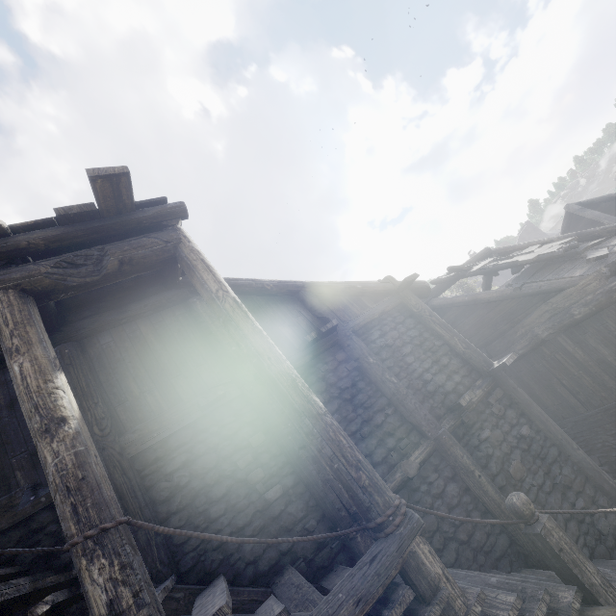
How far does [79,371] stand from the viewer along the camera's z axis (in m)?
5.36

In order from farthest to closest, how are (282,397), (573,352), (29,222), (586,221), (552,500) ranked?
1. (586,221)
2. (573,352)
3. (552,500)
4. (29,222)
5. (282,397)

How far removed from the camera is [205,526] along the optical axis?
4.62m

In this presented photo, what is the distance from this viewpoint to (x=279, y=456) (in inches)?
214

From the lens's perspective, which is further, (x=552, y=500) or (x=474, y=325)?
(x=474, y=325)

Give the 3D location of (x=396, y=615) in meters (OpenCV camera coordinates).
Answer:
(0.78, 2.73, 2.73)

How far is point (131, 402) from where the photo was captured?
212 inches

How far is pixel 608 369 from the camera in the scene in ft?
26.1

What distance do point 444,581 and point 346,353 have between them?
429cm

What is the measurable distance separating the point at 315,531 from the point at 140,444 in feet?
10.3

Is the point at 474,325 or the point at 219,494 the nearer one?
the point at 219,494

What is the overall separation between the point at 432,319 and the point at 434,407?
233 centimetres

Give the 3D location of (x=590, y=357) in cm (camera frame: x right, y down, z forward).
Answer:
(754, 132, 822)

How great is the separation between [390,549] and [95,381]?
525 cm

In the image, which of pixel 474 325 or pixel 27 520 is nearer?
pixel 27 520

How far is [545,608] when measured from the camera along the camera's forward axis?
118 inches

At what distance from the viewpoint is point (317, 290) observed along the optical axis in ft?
25.4

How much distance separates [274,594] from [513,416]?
232 inches

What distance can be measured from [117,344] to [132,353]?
353 mm

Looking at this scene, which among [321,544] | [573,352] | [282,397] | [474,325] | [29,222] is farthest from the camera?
[474,325]

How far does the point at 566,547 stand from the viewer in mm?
3469

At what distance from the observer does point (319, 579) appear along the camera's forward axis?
4.53m

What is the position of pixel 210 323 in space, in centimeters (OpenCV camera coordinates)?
(-207, 34, 651)
